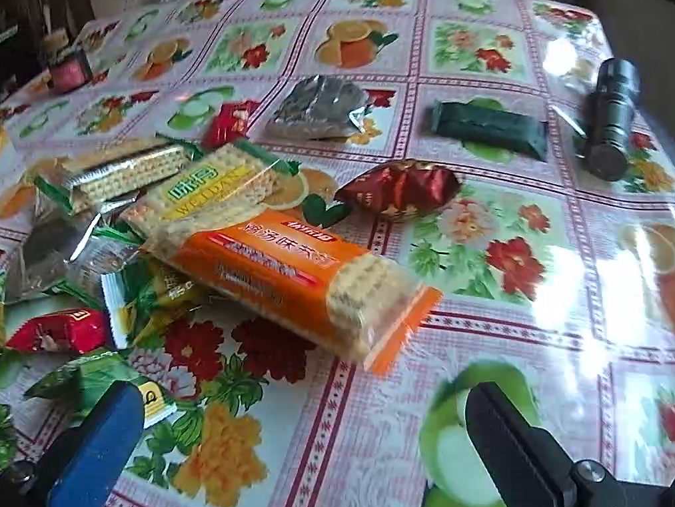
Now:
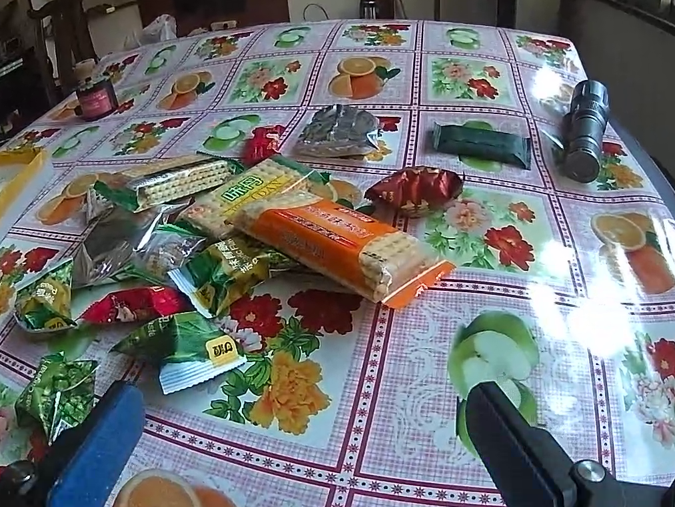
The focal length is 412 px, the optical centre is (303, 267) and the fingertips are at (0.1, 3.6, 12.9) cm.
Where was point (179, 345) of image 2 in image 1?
[86, 401]
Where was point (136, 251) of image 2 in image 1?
[68, 263]
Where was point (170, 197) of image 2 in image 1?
[113, 193]
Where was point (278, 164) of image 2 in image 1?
[239, 151]
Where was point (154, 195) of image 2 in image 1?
[93, 193]
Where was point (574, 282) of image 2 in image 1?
[591, 318]
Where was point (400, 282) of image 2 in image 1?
[373, 335]
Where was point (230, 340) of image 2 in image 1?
[154, 387]
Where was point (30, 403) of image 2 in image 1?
out of view
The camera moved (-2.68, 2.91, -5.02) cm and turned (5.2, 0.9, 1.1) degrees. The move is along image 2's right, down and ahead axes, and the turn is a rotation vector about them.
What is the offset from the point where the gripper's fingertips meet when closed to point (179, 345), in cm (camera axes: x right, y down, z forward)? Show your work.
Same point in image 1: (86, 401)
Lens distortion: too large to triangulate
Estimated depth ≈ 17.9 cm
Right of the camera ≈ -5.7 cm
Down from the camera ≈ 3.5 cm
From the fingertips = (right, down, depth) - fingertips = (-5.7, 3.5, 17.9) - (0.1, 3.6, 12.9) = (-5.8, -0.1, 5.0) cm
Between the fingers? no
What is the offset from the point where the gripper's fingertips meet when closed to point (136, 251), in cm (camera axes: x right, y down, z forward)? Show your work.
Same point in image 1: (68, 263)
Lens distortion: too large to triangulate
Estimated depth ≈ 25.2 cm
Right of the camera ≈ -10.9 cm
Down from the camera ≈ -1.0 cm
From the fingertips = (right, down, depth) - fingertips = (-10.9, -1.0, 25.2) - (0.1, 3.6, 12.9) = (-11.0, -4.6, 12.3) cm
Between the fingers? no
